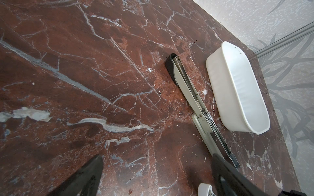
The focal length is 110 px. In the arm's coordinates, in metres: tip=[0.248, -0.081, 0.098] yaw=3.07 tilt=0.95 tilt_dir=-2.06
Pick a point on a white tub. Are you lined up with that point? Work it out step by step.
White tub: at (219, 88)
Spot straight below the gripper: (125, 153)
Gap right in the picture ≈ 0.240 m
Gap up in the picture ≈ 0.147 m
Picture right, in the arm's axes = (cos(yaw), sin(yaw)) = (cos(3.07), sin(3.07)) = (-0.997, 0.072)
Picture up, in the arm's axes = (-sin(yaw), cos(yaw)) = (-0.072, -0.997)
Move = gap right × picture right + gap up × picture up = 0.240 × (-0.997, 0.072) + 0.147 × (-0.072, -0.997) = (-0.250, -0.129) m
Goal = tip + move = (0.248, -0.081) + (-0.250, -0.129) = (-0.002, -0.210) m
Distance to move = √((-0.250)² + (-0.129)²) = 0.281 m
Lined up (within 0.02 m)? 0.281 ≥ 0.02, so no
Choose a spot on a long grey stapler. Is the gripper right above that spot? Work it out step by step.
Long grey stapler: at (187, 88)
Spot straight below the gripper: (125, 153)
Gap right in the picture ≈ 0.117 m
Gap up in the picture ≈ 0.119 m
Picture right, in the arm's axes = (cos(yaw), sin(yaw)) = (cos(3.07), sin(3.07)) = (-0.997, 0.072)
Picture up, in the arm's axes = (-sin(yaw), cos(yaw)) = (-0.072, -0.997)
Move = gap right × picture right + gap up × picture up = 0.117 × (-0.997, 0.072) + 0.119 × (-0.072, -0.997) = (-0.125, -0.110) m
Goal = tip + move = (0.248, -0.081) + (-0.125, -0.110) = (0.123, -0.191) m
Distance to move = √((-0.125)² + (-0.110)²) = 0.167 m
Lined up (within 0.02 m)? 0.167 ≥ 0.02, so no
